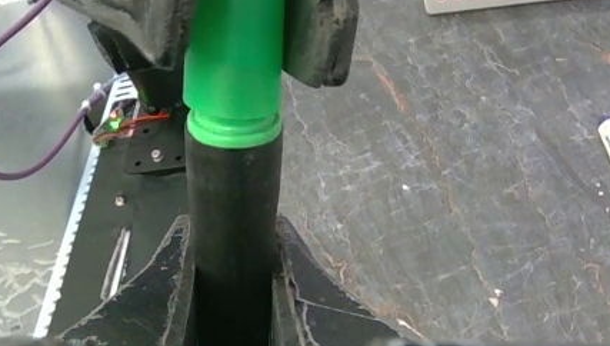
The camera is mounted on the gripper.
(1) I need to know if point (x=430, y=149) is closer than 100 cm to the camera.
1: Yes
2: No
Solution: 1
(2) I need to know if point (x=422, y=12) is closer than 130 cm to the camera.
1: Yes
2: No
Solution: 1
(3) I need to know if point (x=123, y=216) is closer than 30 cm to the camera.
1: Yes
2: No
Solution: 2
(4) I need to know if point (x=232, y=16) is closer than 5 cm to the camera.
1: Yes
2: No
Solution: 2
(5) I need to know if point (x=432, y=122) is closer than 30 cm to the camera.
1: Yes
2: No
Solution: 2
(6) I need to know if point (x=290, y=129) is closer than 30 cm to the camera.
1: Yes
2: No
Solution: 2
(7) Depth of point (x=342, y=228) from the viewer?
1: 103.6 cm
2: 9.9 cm
3: 21.6 cm
4: 47.4 cm
Solution: 4
(8) Let me check the distance from point (x=232, y=16) to point (x=430, y=149).
1: 19.5 cm
2: 93.3 cm
3: 42.6 cm
Solution: 3
